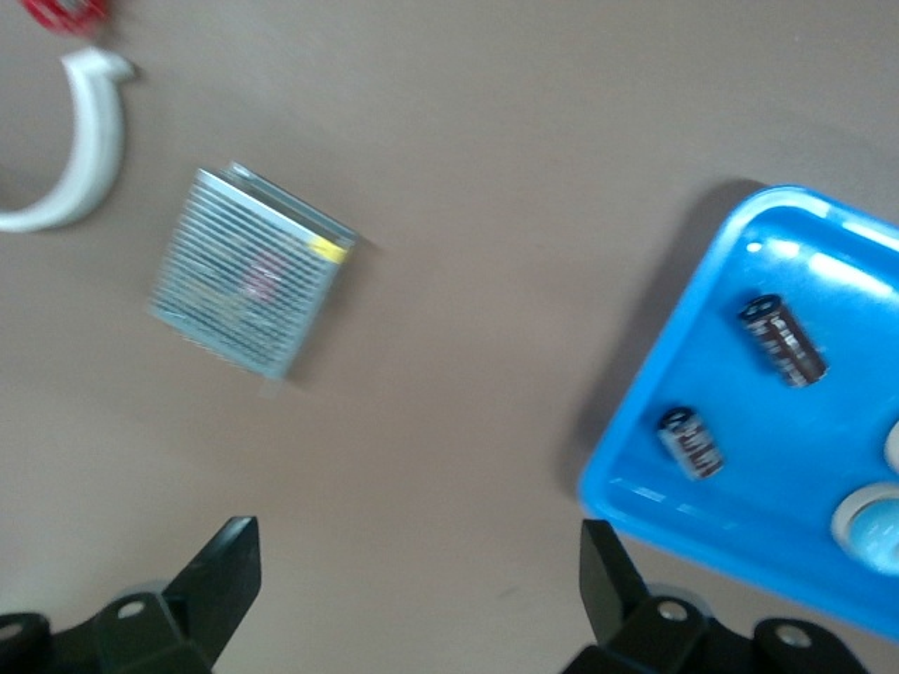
Operator: Is the white curved bracket more or less of a hazard to an arm working on the right side of the view than to one on the left?
Robot: less
Operator: Want the white curved bracket closer to the image centre? Push it from which side, right or left?
Robot: left
